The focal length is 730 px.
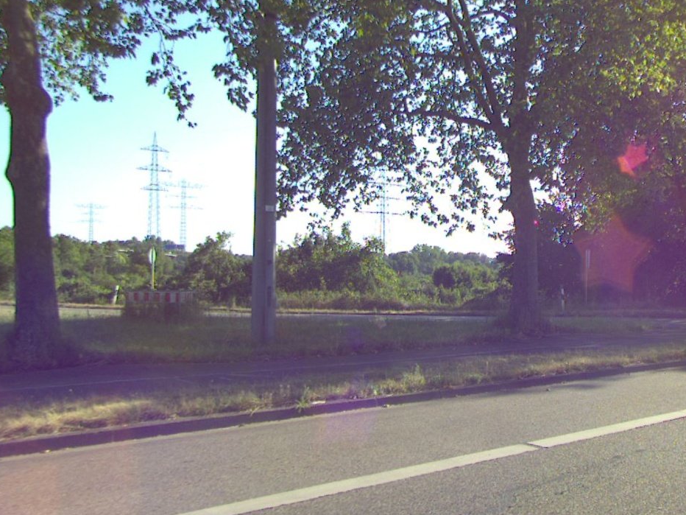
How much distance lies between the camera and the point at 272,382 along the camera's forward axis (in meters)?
9.14

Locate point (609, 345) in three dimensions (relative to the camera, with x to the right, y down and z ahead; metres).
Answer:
(5.02, 1.60, 13.22)

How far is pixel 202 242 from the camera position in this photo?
143 ft

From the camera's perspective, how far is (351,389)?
8.68 meters

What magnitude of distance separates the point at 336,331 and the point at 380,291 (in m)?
18.2

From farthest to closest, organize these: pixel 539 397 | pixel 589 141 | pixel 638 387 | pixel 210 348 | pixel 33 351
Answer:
pixel 589 141 → pixel 210 348 → pixel 33 351 → pixel 638 387 → pixel 539 397

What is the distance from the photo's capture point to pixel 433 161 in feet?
72.5

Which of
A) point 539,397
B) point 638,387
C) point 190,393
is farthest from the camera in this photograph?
point 638,387

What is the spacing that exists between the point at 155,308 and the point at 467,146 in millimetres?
10415

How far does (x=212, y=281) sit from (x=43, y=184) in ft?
96.0

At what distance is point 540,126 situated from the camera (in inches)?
610

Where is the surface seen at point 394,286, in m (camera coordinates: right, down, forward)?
(2.51, 1.36, 35.00)

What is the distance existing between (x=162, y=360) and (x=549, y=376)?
6130 mm

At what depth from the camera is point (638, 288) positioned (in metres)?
36.3

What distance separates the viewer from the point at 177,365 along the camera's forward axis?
11.5m

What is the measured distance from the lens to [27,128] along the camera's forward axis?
11523mm

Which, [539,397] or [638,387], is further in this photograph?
[638,387]

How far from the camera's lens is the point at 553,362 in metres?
10.9

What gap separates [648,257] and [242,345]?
28.2 meters

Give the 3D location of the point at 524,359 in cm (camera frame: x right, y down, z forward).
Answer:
(284, 153, 1111)

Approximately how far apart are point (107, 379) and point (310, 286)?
1206 inches

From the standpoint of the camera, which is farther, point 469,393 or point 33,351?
point 33,351

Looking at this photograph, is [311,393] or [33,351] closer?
[311,393]
